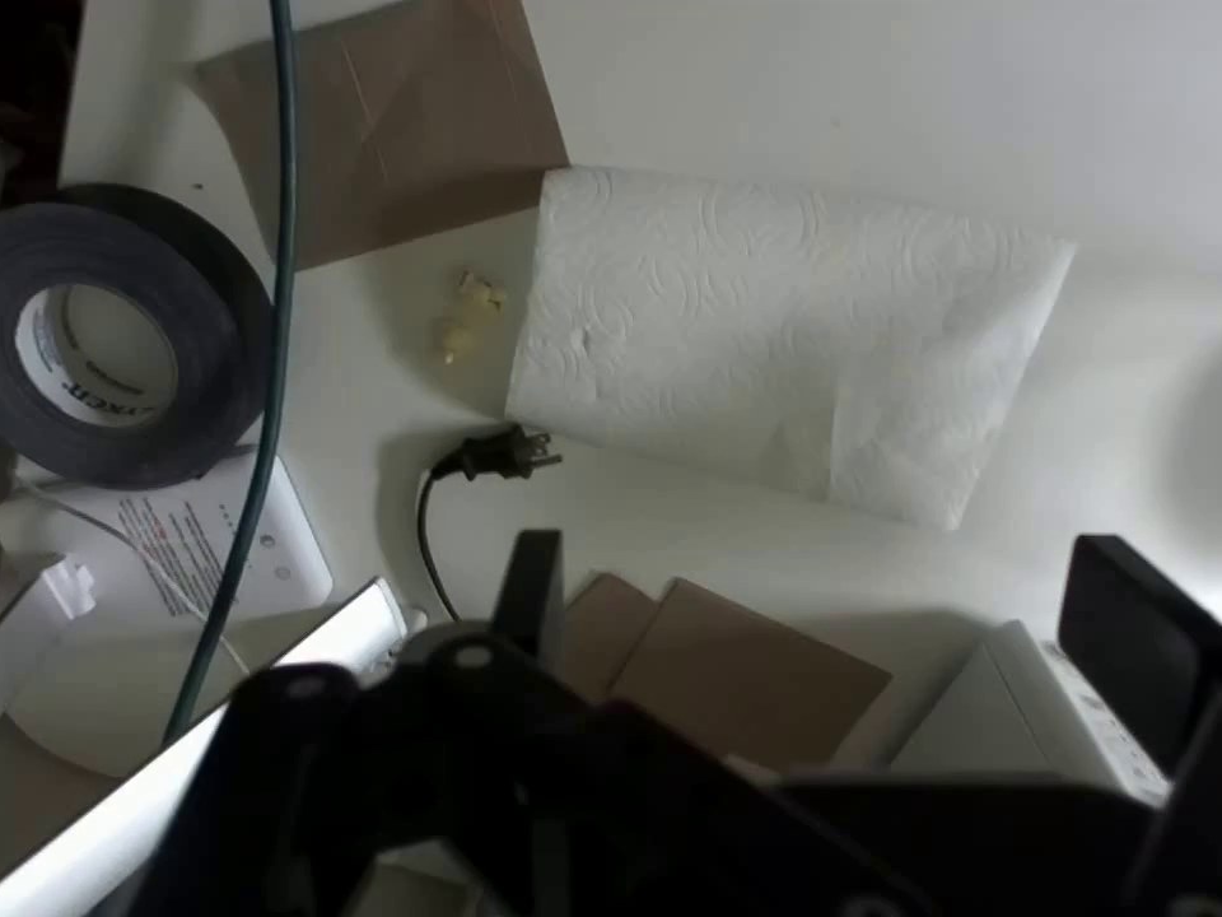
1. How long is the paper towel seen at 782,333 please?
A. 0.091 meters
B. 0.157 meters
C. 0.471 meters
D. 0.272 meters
D.
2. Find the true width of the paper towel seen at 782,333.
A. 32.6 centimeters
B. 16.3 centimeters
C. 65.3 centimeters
B.
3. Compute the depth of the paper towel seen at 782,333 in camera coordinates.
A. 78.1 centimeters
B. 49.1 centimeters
B.
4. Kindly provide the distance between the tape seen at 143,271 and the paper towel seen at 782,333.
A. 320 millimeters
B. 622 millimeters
A.
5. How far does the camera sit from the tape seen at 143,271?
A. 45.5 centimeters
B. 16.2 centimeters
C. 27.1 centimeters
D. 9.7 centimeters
A.
